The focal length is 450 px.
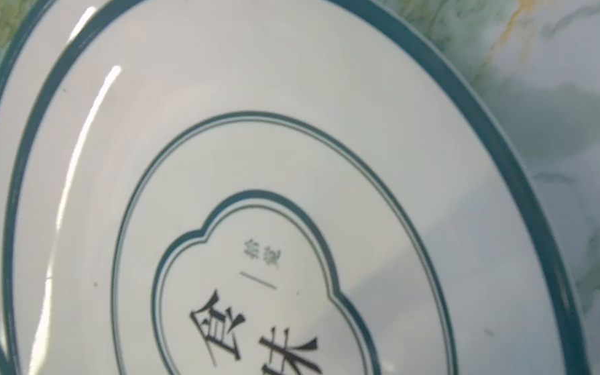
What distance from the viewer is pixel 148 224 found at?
0.15 meters

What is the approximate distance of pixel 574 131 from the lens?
0.09 m

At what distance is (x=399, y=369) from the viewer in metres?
0.11

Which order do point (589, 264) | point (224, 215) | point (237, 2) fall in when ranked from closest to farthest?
point (589, 264) < point (237, 2) < point (224, 215)

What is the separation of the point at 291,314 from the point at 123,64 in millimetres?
83

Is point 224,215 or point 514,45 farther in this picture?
point 224,215

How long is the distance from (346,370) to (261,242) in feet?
0.13

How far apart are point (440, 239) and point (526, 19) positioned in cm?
5.2

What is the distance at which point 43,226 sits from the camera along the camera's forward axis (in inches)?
6.82

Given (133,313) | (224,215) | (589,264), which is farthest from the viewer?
(133,313)

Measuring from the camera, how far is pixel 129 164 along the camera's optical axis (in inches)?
6.00

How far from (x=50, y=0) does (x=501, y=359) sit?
0.16 meters

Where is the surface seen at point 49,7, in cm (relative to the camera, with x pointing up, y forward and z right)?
(5.1, 15.4, -7.3)

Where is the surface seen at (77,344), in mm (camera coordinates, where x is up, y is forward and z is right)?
(-50, 176, -73)

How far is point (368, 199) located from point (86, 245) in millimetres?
106

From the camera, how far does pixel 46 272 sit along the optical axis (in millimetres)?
176

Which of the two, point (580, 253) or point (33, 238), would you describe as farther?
point (33, 238)

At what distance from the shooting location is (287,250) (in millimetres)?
124

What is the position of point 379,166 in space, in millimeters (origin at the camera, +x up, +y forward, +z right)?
(5, 102, 19)

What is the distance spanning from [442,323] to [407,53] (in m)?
0.06

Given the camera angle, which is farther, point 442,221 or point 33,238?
point 33,238

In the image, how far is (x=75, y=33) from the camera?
14.9cm

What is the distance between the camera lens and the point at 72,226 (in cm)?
16.8
